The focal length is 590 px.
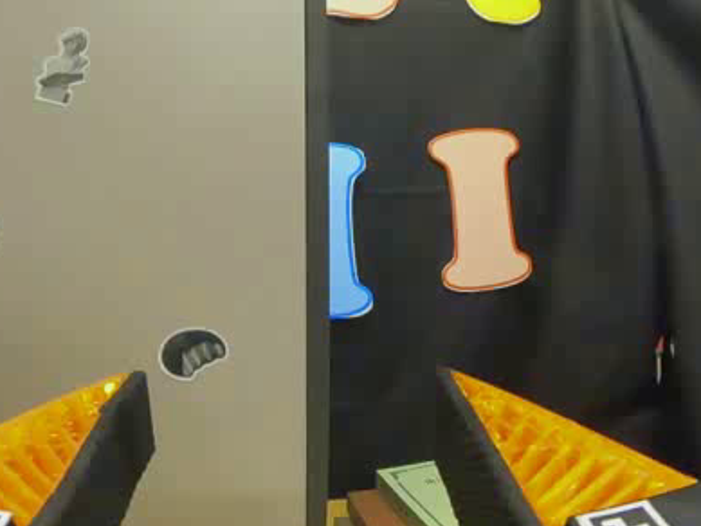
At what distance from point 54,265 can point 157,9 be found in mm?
223

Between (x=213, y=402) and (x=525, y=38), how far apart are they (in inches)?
37.24

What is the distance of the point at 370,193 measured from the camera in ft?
3.258

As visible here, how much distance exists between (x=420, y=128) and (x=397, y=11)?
0.837 feet

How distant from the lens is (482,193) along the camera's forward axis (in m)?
0.996

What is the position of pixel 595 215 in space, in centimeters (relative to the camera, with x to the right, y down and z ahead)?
(41.6, -7.4, 92.1)

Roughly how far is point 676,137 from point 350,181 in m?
0.568

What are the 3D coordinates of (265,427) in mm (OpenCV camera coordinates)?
(-58, 138, 405)

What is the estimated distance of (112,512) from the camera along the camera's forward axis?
12.0 cm

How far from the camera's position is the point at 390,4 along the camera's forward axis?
3.144ft

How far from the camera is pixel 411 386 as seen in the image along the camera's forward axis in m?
1.056

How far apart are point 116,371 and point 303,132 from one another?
0.770ft

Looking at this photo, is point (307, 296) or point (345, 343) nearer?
point (307, 296)

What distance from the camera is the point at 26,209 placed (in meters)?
0.361

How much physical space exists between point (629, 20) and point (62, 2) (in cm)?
94.3

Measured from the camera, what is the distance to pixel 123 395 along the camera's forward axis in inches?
5.63

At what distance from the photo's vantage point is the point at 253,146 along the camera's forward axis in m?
0.380

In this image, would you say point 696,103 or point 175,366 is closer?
point 175,366

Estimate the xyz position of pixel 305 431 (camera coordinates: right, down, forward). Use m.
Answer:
(-0.030, 0.142, 0.409)

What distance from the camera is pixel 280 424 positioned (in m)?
0.406

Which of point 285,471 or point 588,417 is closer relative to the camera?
point 285,471
